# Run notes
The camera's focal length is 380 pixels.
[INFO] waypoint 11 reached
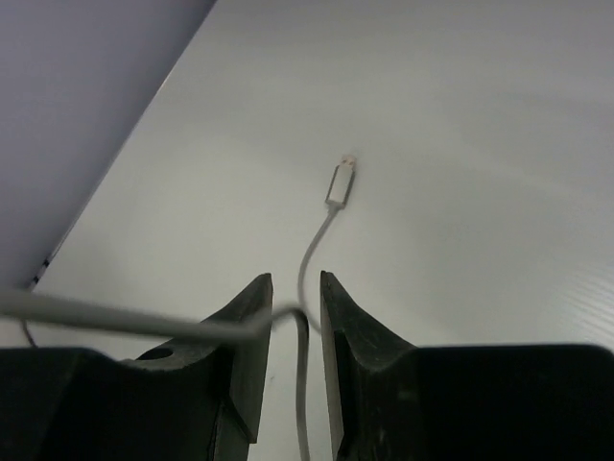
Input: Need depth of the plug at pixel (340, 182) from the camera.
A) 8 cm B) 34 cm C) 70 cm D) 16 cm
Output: B
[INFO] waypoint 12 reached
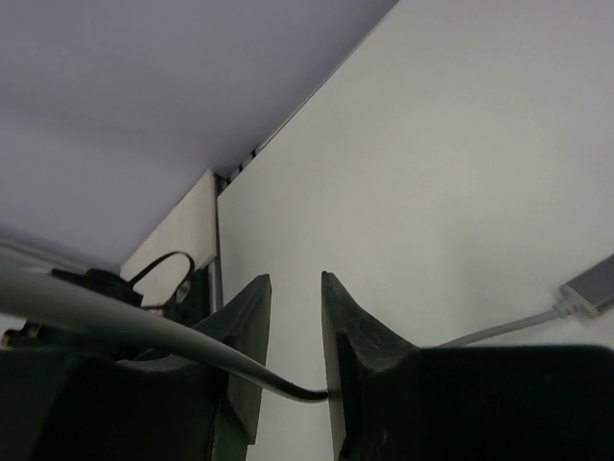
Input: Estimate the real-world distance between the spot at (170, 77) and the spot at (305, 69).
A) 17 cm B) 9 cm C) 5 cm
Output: A
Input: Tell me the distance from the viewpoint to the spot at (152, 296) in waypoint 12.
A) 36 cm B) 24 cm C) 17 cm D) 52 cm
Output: D
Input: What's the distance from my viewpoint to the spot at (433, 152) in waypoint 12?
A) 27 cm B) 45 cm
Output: A
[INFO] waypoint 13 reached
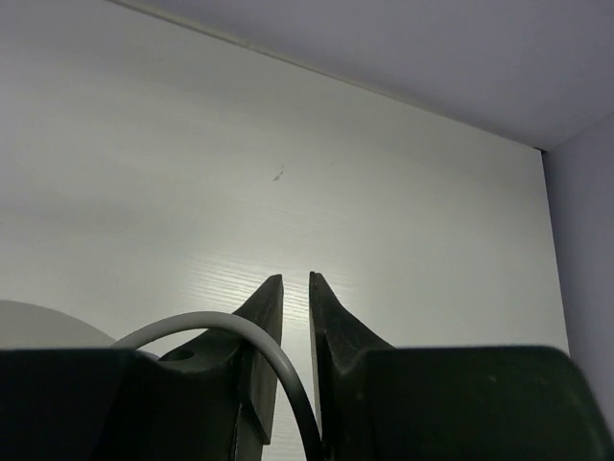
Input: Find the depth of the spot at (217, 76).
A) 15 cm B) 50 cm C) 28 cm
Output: B
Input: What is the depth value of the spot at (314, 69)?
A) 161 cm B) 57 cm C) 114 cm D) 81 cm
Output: B
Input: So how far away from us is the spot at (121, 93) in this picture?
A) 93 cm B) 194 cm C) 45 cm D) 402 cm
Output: C
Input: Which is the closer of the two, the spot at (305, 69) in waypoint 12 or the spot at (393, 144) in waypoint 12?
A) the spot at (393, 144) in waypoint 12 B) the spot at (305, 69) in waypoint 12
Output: A
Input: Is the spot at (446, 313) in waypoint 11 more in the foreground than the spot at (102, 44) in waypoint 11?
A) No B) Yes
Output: B
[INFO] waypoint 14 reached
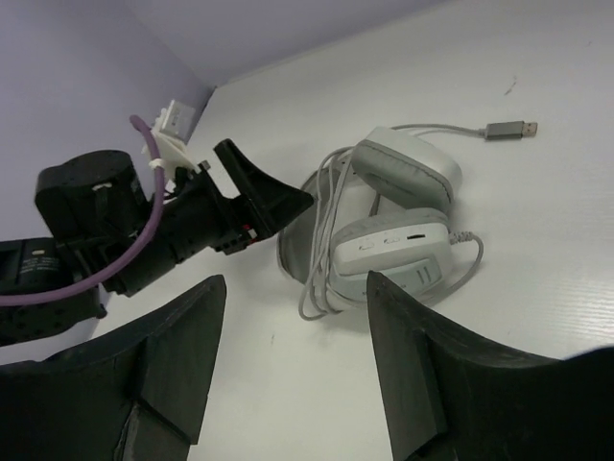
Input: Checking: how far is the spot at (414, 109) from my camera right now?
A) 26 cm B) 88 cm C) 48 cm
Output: C
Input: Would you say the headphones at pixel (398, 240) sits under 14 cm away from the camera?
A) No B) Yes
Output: A
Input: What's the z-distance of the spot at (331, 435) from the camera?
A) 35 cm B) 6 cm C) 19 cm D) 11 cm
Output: A
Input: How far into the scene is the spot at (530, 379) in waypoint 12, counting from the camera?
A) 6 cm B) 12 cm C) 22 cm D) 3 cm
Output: D
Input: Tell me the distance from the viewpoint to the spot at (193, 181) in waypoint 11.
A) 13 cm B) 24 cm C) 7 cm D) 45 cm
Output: D
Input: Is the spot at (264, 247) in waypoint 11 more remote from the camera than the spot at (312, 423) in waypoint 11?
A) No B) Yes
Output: B
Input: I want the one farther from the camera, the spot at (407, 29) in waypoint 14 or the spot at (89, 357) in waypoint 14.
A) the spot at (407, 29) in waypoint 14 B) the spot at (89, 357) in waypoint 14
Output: A
